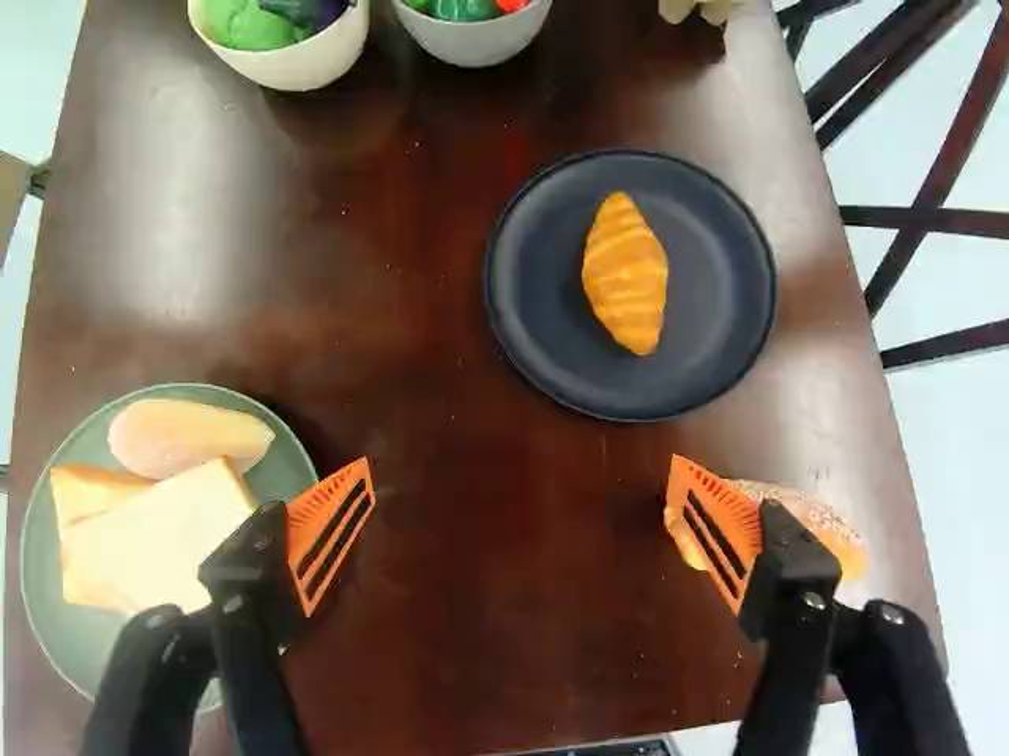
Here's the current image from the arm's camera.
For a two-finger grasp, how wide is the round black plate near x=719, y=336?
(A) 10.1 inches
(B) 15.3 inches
(A) 10.1 inches
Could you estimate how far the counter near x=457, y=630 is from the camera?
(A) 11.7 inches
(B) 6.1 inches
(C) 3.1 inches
(A) 11.7 inches
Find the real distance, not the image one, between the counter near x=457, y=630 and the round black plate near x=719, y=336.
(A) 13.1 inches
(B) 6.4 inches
(A) 13.1 inches
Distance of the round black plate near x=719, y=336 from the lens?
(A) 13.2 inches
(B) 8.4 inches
(A) 13.2 inches
